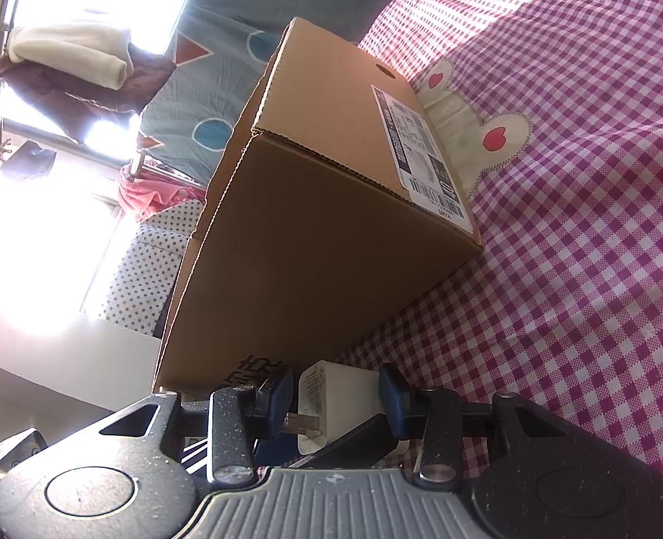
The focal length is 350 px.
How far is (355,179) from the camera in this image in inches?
4.49

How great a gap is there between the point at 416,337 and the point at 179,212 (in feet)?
4.49

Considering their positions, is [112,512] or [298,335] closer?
[112,512]

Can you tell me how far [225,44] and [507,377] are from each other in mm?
1542

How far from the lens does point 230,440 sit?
6.7 centimetres

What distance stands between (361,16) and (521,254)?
1411mm

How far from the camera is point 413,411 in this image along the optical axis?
9.1cm

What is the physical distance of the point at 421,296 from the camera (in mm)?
172

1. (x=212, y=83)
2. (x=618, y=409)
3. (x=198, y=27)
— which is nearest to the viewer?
(x=618, y=409)

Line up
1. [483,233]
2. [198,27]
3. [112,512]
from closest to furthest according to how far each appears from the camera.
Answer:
[112,512] → [483,233] → [198,27]

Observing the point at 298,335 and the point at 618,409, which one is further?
the point at 298,335

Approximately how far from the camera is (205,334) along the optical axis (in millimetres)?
190

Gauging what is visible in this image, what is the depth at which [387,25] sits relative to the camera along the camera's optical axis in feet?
1.14

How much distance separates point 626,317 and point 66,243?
223.2 cm

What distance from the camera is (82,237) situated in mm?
1677

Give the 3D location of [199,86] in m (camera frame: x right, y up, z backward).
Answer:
(-0.584, 0.817, -1.335)

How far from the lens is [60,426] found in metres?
0.85

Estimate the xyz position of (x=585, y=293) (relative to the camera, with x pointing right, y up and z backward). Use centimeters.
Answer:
(8.4, -0.7, -9.5)

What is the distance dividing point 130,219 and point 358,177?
204.6 centimetres

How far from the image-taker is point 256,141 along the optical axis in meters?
0.10

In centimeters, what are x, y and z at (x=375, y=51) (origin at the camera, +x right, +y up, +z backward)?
(5.1, 26.0, -36.0)

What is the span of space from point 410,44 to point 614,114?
253mm

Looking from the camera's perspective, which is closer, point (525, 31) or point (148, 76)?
point (525, 31)
